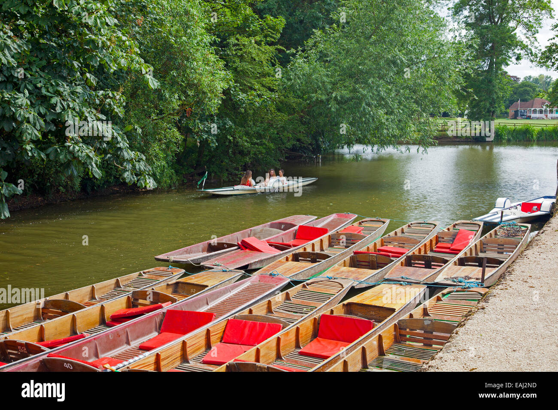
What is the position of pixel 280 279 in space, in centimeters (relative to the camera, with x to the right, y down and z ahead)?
(3, 139, 892)

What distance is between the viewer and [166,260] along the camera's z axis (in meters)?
9.96

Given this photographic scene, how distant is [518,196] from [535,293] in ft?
46.0

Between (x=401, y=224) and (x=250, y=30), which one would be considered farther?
(x=250, y=30)

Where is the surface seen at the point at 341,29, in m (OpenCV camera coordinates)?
(2.92, -8.26, 22.53)

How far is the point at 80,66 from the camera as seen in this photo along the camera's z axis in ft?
27.0

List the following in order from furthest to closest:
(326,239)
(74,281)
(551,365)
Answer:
(326,239) > (74,281) > (551,365)

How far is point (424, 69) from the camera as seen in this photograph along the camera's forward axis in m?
21.6

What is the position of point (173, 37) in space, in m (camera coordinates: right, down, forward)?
(-3.72, -5.90, 16.84)

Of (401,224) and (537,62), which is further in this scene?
(537,62)

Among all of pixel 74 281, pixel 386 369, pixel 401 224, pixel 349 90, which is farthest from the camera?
pixel 349 90

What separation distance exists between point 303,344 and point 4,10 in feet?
21.3

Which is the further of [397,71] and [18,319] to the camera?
[397,71]

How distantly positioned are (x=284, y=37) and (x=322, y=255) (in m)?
21.6

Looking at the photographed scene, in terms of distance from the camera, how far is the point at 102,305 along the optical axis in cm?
733

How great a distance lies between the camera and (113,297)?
8.06 m

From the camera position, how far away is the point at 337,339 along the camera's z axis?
21.3ft

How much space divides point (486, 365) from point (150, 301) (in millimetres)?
5214

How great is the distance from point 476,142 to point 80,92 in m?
43.9

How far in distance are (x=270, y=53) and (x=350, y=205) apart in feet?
33.0

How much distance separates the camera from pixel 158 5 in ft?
51.5

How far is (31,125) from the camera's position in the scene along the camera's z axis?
6.98 m

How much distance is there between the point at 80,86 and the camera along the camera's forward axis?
8328 mm
